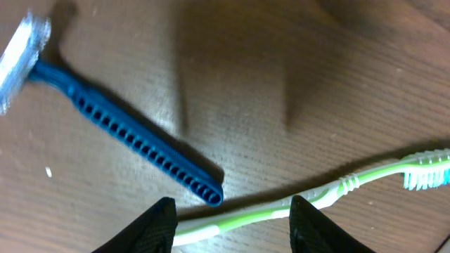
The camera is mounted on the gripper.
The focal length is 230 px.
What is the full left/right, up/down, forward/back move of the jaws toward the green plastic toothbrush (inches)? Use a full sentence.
Your fingertips get to the green plastic toothbrush if you move the hand 4.2 inches to the right, 0.0 inches up and 1.1 inches forward.
